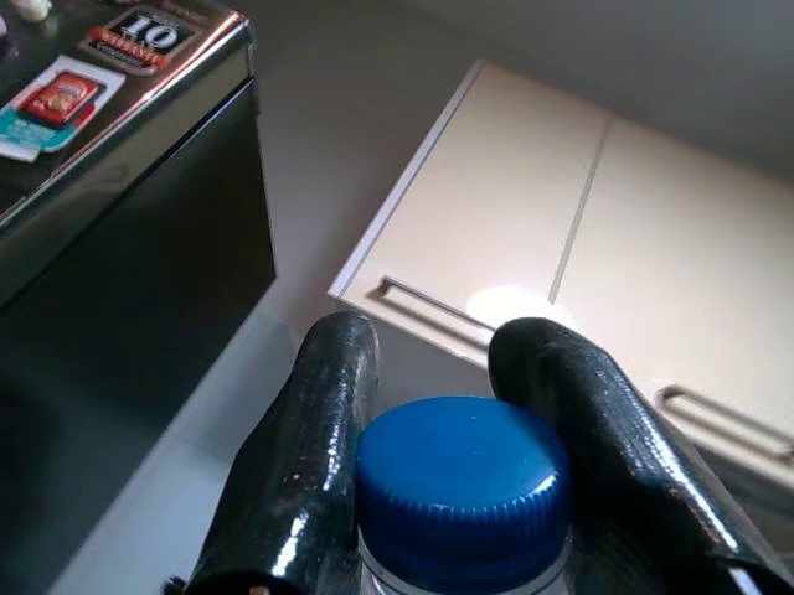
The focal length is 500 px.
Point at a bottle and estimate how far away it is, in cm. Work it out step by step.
Pixel: (462, 489)
Edge pixels: (357, 495), (568, 495)
Apparent size = 568 - 357 = 211 px
Physical size ~ 2.6 cm
Distance from the camera = focal length * physical size / apparent size = 500 * 2.6 / 211 = 6.2 cm
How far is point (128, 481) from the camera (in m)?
0.825
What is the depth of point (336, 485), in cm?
5.7
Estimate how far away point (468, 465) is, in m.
0.064
